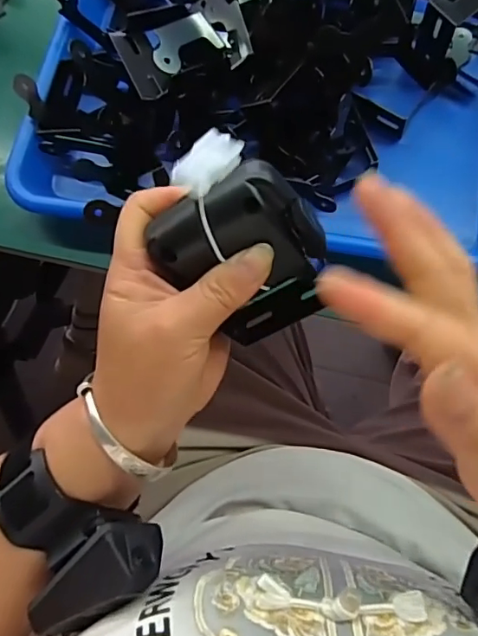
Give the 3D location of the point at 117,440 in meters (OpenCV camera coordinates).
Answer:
(-0.056, 0.056, 0.247)

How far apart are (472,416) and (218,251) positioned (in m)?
0.124

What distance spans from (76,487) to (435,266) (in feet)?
0.639

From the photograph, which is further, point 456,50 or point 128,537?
point 456,50

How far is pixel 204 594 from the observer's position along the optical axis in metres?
0.242

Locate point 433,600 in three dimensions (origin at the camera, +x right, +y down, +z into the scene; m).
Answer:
(0.095, 0.135, 0.250)

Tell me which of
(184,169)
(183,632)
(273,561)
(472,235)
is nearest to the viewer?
(184,169)

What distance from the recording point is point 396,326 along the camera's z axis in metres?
0.185

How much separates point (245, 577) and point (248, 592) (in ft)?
0.033

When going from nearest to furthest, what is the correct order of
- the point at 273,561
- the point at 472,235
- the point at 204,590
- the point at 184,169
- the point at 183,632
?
the point at 184,169
the point at 183,632
the point at 204,590
the point at 273,561
the point at 472,235

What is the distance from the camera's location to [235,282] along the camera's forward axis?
22.4 cm

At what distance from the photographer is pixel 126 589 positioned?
0.239 metres

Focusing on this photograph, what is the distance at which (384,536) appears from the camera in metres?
0.383

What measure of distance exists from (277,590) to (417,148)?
0.285m

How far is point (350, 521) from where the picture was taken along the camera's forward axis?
0.386 meters

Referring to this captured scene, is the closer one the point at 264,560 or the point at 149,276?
the point at 149,276

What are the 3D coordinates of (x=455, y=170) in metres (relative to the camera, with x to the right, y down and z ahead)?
(0.152, -0.103, 0.330)

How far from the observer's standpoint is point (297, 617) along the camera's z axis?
9.30 inches

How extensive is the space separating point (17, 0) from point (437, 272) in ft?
1.407

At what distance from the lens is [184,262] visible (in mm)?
229

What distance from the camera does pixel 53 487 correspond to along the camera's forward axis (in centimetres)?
25.3

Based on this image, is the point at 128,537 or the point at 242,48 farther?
the point at 242,48

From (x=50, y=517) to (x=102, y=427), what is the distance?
0.050 meters
